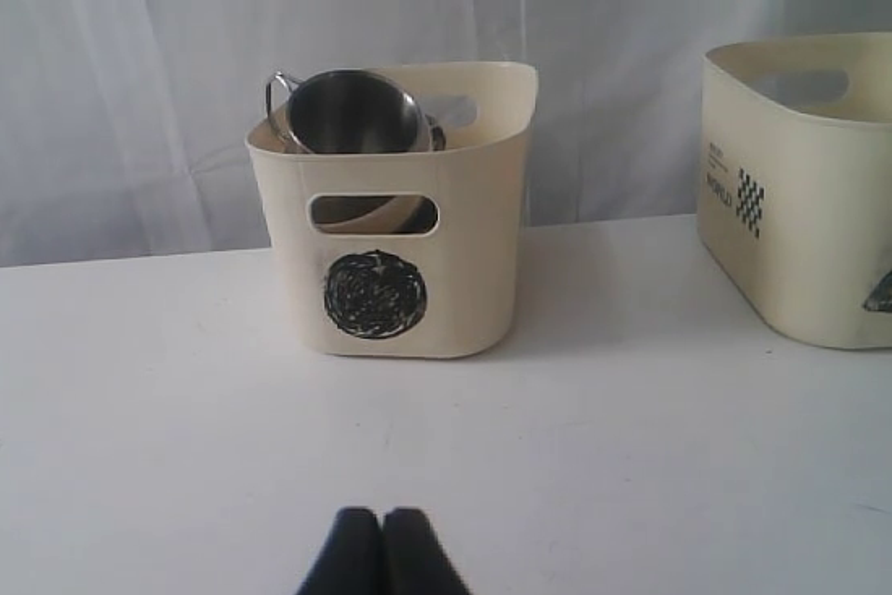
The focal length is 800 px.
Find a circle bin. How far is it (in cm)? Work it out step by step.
Position in the image: (432, 292)
Edges: (265, 210), (519, 210)
Size in pixels = 519 − 265 = 254 px
Physical size ≈ 15.6 cm
Distance = focal length × physical size ÷ size in pixels = 800 × 15.6 ÷ 254 = 49.1 cm
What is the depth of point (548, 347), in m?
0.53
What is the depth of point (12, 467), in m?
0.47
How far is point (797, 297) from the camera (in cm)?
48.8
